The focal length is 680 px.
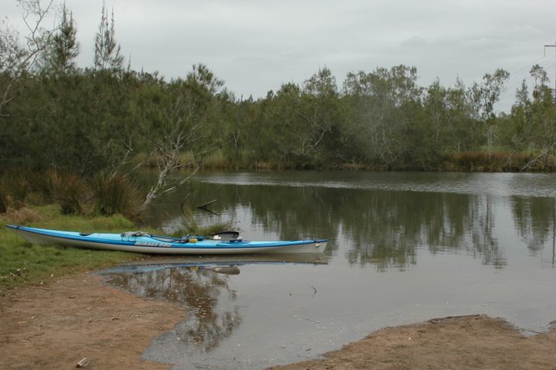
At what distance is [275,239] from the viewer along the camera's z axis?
56.6ft

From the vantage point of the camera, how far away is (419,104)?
193 ft

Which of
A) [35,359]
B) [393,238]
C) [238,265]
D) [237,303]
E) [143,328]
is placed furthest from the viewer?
[393,238]

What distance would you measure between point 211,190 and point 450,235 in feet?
62.5

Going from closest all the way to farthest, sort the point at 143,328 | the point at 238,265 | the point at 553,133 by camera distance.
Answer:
1. the point at 143,328
2. the point at 238,265
3. the point at 553,133

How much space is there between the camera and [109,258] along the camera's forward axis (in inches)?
503

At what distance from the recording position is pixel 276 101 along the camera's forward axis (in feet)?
194

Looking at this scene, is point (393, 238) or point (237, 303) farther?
point (393, 238)

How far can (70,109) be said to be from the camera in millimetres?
20617

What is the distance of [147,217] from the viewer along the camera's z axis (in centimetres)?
2038

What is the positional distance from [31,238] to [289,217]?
35.2 ft

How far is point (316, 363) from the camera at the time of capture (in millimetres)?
6520

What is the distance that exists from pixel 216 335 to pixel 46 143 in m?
15.1

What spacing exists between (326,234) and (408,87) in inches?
1720

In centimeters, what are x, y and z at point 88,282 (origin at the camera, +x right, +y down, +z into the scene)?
(-288, 149, 1049)

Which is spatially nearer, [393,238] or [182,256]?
[182,256]

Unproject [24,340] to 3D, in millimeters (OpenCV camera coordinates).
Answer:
(-2546, 1572, 6942)

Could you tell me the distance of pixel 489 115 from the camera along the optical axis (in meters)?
66.2

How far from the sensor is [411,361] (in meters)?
6.47

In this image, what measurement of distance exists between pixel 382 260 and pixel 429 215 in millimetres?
9181

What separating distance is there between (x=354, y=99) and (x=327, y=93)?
7.99 ft

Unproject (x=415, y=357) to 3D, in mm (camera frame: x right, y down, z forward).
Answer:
(1357, 1702, 6586)

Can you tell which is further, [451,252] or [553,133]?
[553,133]
